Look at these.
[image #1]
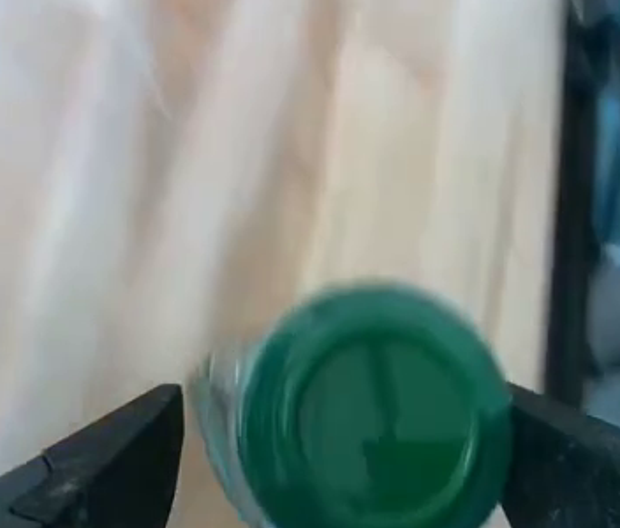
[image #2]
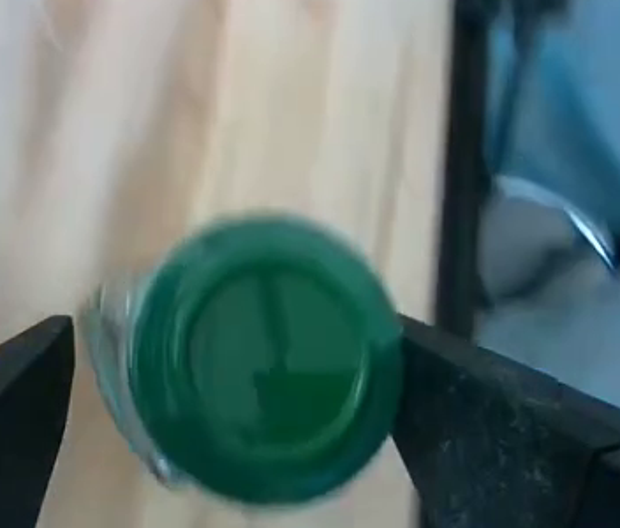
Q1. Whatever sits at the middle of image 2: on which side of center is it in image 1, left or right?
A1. right

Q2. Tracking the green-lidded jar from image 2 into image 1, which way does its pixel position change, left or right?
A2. right

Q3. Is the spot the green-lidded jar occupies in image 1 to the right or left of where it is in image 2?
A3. right

